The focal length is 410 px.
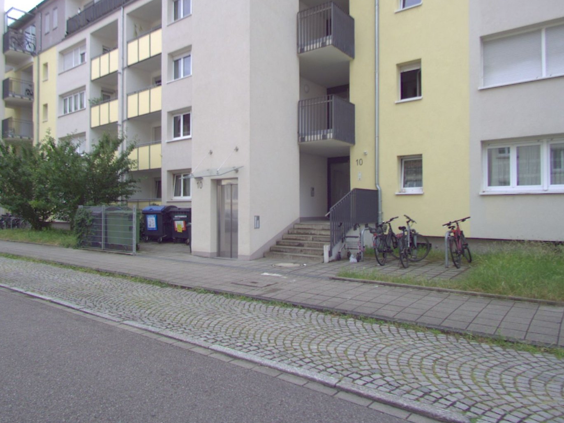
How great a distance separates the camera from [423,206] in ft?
41.0

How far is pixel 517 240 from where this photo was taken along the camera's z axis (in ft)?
37.4

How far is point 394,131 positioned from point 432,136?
3.61 feet

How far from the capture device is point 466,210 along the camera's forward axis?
11866 millimetres

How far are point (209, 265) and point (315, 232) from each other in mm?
3335

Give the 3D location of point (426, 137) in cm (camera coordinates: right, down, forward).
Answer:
(416, -212, 1245)

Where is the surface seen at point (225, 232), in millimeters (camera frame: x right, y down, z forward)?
(-1649, 583, 11811)

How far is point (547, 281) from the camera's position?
7332 mm

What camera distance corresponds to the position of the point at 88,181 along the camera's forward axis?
55.6 ft

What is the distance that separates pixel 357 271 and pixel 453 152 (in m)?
5.12

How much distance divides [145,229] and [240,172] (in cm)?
648

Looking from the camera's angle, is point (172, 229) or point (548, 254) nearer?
point (548, 254)

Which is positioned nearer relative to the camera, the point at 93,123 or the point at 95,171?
the point at 95,171

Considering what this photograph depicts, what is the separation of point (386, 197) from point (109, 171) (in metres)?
11.9

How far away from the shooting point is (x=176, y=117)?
19.2m

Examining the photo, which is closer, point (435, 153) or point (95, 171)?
point (435, 153)

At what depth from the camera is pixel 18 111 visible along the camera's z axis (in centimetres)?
2870

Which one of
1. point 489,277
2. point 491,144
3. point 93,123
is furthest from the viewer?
point 93,123

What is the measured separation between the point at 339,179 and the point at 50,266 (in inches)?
464

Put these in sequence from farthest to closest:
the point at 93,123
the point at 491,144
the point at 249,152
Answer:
the point at 93,123
the point at 491,144
the point at 249,152

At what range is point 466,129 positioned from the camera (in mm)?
11849

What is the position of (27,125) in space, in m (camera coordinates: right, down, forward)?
(-17.86, -5.86, 26.99)

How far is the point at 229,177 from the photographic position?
1140 cm
